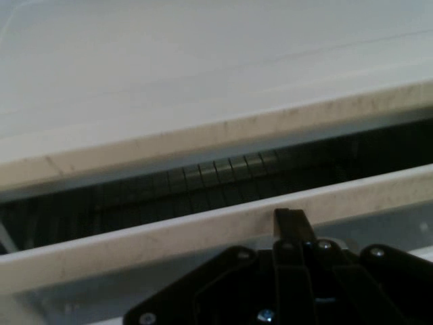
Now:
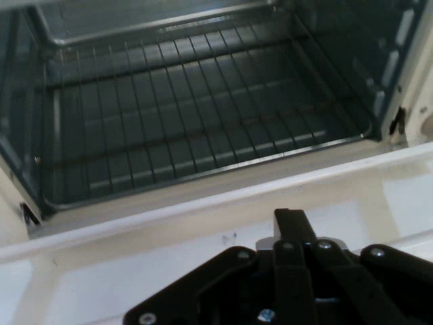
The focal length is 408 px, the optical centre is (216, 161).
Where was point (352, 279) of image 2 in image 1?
on the gripper
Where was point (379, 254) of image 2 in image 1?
on the gripper
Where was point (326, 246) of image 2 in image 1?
on the gripper
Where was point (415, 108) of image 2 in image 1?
out of view
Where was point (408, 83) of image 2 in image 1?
out of view
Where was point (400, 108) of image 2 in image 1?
out of view
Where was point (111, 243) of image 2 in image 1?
out of view
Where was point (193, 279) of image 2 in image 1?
on the gripper
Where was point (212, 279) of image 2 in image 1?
on the gripper
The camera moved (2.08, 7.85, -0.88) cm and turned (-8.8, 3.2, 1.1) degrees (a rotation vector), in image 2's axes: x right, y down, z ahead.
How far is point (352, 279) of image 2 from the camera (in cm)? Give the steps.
In image 1: it moves with the camera, so can't triangulate
Depth ≈ 10.9 cm
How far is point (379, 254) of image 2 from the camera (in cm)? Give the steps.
In image 1: it moves with the camera, so can't triangulate
Depth ≈ 13.4 cm
